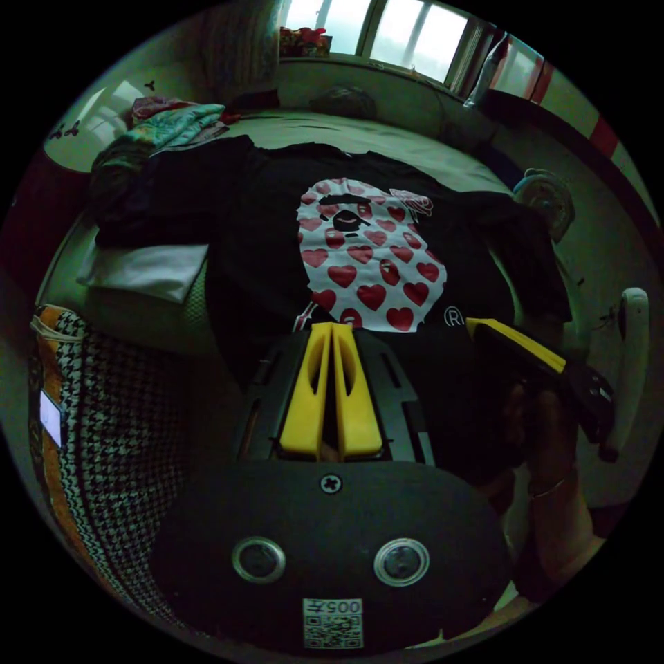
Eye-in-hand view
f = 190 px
### Which one is farther, camera-wise: the spot at pixel (226,358) or the spot at pixel (375,244)?
The spot at pixel (375,244).

### How much is the distance from the spot at pixel (478,265) to the spot at pixel (375,244)? Measure in inches.
Approximately 8.2 in.

### am i right that the spot at pixel (262,270) is further from camera than the spot at pixel (478,265)
(Y/N)
N.

### Relative to the camera, is the spot at pixel (432,313) nearer than the spot at pixel (391,176)? (Y/N)
Y.

### does the spot at pixel (296,250) sit further than 6 in away from the lens
(Y/N)
Y.

